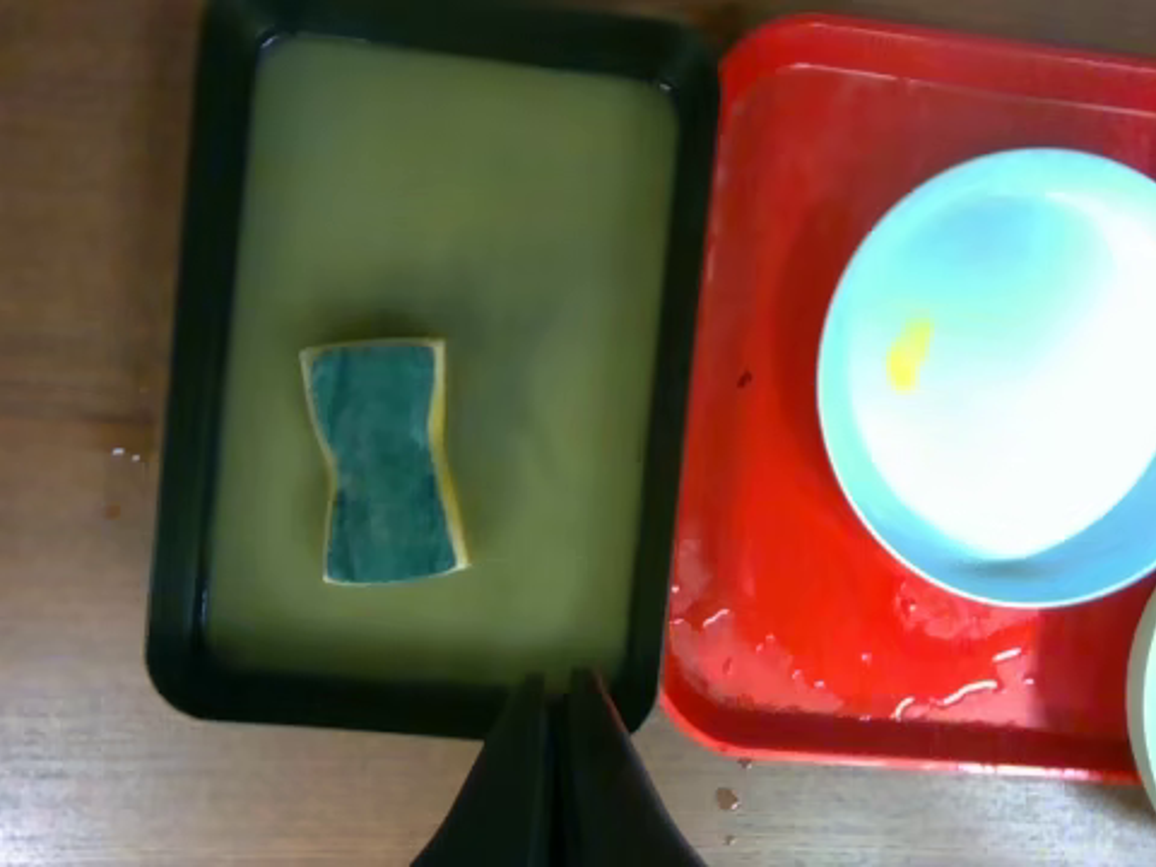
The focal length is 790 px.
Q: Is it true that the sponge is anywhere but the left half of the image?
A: No
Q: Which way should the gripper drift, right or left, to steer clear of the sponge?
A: Right
